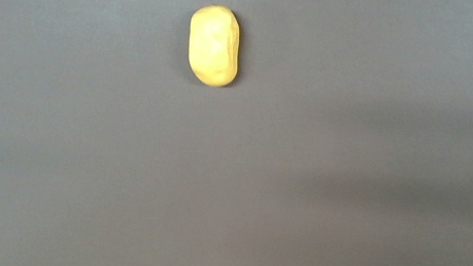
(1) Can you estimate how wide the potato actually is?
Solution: I'd estimate 0.059 m.
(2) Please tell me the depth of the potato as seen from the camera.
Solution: About 0.461 m from the camera.
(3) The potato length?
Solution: I'd say 0.092 m.
